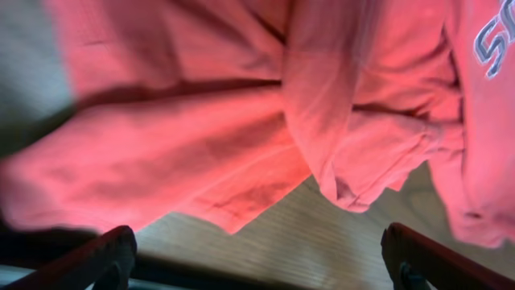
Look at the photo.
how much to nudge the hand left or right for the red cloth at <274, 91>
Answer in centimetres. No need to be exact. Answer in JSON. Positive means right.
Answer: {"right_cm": 1}
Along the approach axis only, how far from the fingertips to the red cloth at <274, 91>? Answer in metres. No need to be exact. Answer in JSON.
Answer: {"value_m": 0.10}
